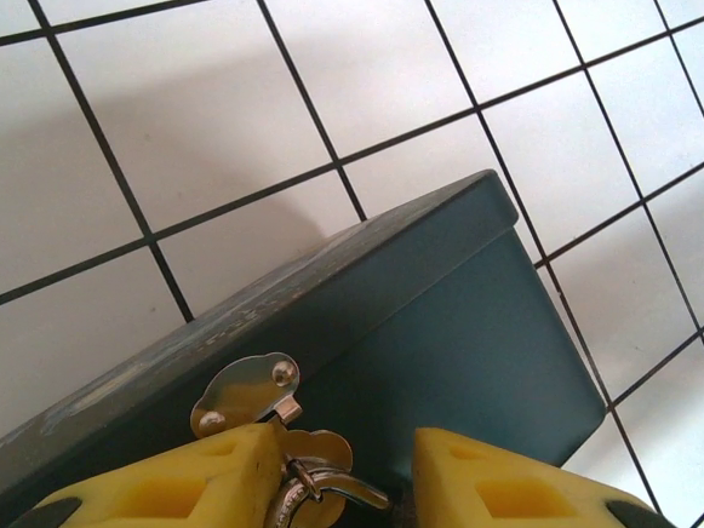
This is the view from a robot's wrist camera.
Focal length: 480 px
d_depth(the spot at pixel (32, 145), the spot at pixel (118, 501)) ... 13cm
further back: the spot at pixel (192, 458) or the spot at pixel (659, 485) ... the spot at pixel (659, 485)
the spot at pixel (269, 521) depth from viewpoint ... 8cm
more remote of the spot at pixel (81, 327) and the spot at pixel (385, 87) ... the spot at pixel (385, 87)
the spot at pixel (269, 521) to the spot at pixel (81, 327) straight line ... 15cm
